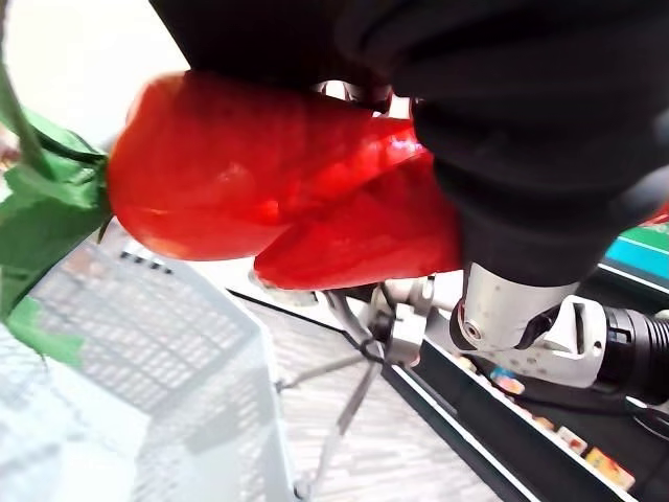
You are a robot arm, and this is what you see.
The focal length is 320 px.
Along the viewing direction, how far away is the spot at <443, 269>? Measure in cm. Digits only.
9.6

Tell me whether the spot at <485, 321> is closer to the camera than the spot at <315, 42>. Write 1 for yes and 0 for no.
0

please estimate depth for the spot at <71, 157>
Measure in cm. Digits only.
8.6

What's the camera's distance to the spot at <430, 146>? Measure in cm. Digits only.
6.8

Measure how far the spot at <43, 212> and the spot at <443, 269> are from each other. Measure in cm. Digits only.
11.3

